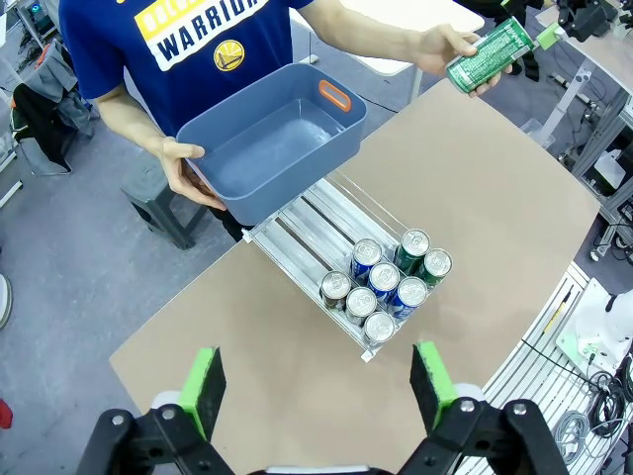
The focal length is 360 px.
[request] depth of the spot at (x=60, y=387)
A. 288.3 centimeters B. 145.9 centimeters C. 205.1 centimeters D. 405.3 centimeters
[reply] B
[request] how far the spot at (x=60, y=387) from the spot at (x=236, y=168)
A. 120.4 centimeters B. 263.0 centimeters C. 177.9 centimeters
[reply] C
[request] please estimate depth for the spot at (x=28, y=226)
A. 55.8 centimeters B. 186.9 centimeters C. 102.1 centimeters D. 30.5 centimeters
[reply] B
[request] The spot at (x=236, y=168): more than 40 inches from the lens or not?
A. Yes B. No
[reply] B
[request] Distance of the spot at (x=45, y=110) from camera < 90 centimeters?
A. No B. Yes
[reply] A
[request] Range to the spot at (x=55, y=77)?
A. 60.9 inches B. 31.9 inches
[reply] A
